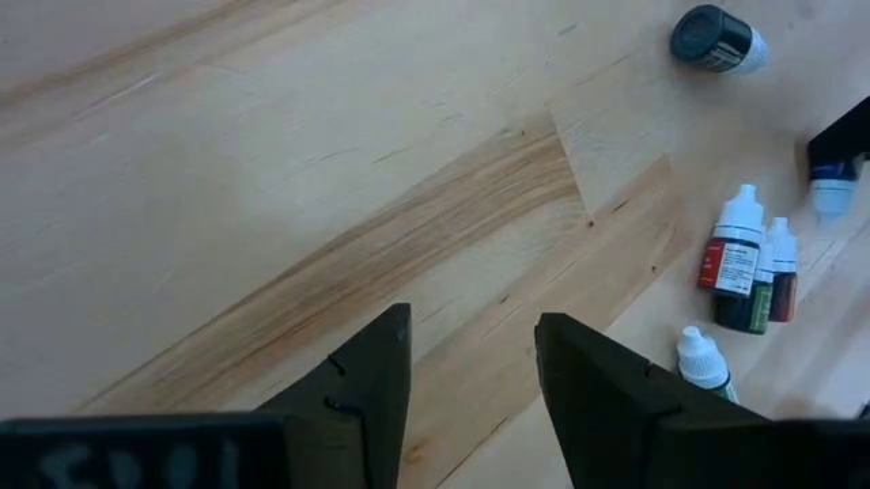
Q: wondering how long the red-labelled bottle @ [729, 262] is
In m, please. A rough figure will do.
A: 0.05 metres
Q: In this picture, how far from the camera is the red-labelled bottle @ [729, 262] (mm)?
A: 180 millimetres
